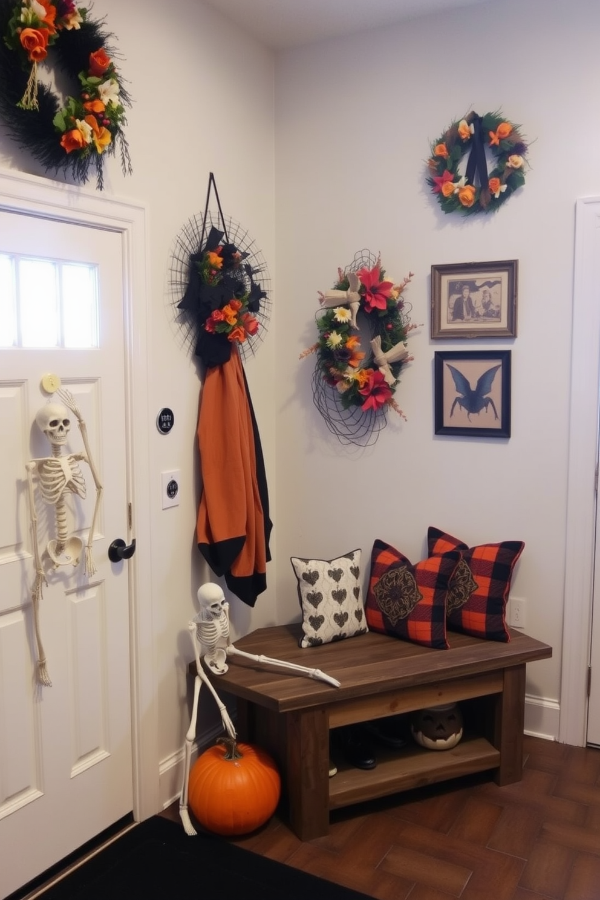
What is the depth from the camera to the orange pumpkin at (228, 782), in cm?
237.3
